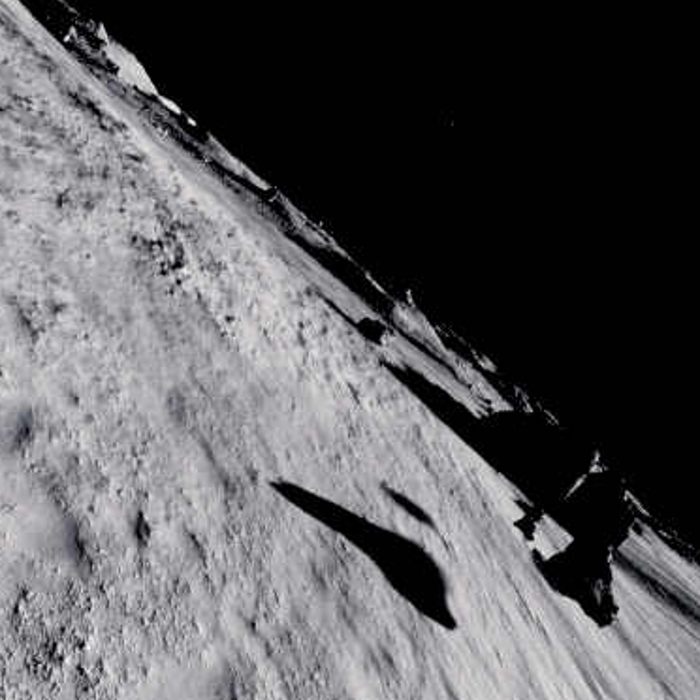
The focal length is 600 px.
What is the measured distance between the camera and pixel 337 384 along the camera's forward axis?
75.5 ft

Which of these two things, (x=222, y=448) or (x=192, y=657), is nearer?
(x=192, y=657)

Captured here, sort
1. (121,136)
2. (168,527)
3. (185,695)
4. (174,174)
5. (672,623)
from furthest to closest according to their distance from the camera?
(672,623)
(174,174)
(121,136)
(168,527)
(185,695)

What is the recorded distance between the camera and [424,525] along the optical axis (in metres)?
18.9

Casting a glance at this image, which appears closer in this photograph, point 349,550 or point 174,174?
point 349,550

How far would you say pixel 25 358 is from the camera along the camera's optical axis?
28.4ft

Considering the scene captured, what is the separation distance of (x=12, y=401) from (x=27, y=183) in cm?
725

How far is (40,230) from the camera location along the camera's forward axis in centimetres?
1216

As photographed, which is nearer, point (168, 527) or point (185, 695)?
point (185, 695)

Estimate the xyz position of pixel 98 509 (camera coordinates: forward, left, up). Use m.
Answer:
(7.54, 3.15, -2.02)

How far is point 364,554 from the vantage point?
43.7ft

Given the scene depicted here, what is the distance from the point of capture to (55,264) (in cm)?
1169

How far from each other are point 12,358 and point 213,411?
15.3 ft

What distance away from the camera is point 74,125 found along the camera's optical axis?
19354 millimetres

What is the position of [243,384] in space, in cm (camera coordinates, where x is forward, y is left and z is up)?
(1501, 262, -91)

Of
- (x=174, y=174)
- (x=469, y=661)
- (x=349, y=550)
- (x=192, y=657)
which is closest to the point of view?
(x=192, y=657)

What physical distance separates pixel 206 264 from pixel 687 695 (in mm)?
43826

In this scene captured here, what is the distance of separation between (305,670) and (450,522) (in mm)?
14376

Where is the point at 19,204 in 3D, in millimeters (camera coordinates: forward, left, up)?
(12206, 6494, 2834)

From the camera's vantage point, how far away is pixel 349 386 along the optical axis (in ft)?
79.7

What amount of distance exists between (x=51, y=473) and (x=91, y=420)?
157 cm

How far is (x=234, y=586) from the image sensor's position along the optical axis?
8642mm

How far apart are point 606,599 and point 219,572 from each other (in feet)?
51.1
